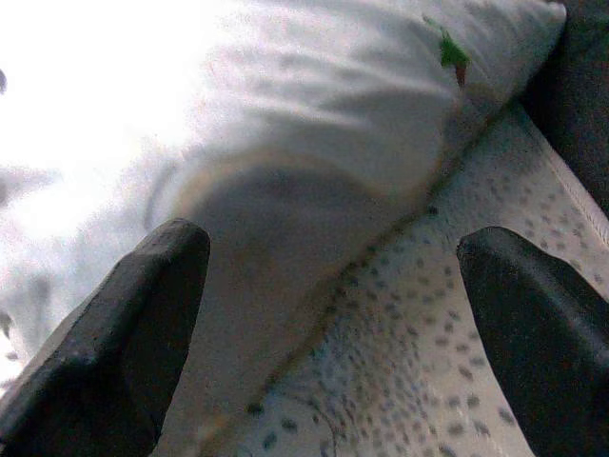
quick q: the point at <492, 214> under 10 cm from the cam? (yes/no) No
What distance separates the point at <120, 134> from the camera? Around 14.6 cm
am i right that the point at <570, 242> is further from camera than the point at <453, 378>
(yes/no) Yes
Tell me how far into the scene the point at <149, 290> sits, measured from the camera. Around 6.7 cm
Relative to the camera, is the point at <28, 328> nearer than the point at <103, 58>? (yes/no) Yes
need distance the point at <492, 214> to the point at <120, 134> Around 30.9 cm
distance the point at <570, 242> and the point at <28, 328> Around 36.5 cm
